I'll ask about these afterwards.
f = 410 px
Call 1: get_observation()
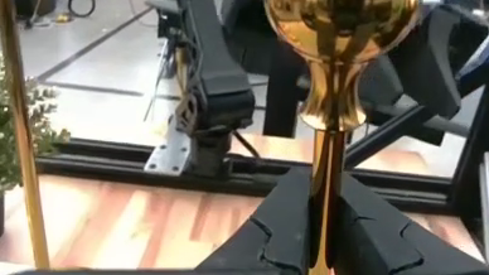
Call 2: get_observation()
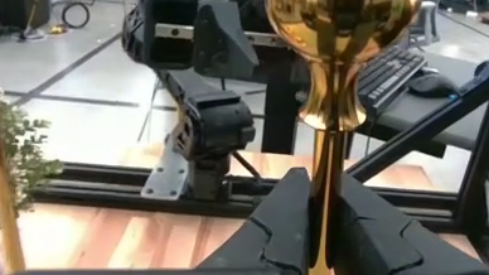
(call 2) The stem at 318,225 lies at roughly 9.0 centimetres from the camera.
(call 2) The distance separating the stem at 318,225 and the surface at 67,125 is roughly 275.2 centimetres.
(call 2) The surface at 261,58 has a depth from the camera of 34.3 centimetres.
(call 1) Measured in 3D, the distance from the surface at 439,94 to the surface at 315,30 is 18.5 centimetres.
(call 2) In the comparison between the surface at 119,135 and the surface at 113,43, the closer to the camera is the surface at 119,135.
